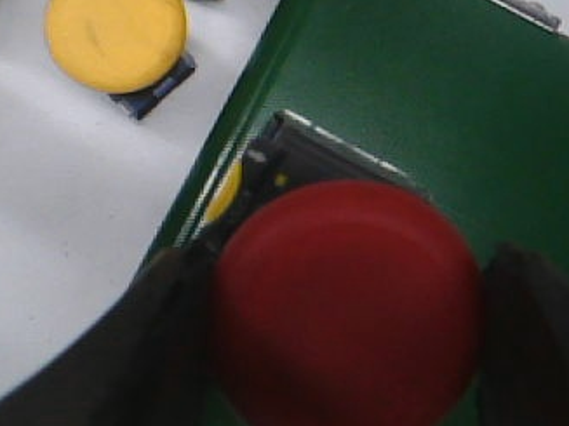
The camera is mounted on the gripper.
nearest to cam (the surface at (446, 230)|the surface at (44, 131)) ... surface at (446, 230)
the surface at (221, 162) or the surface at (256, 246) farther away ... surface at (221, 162)
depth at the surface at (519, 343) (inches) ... 4
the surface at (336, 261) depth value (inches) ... 5
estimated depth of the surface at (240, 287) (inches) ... 5
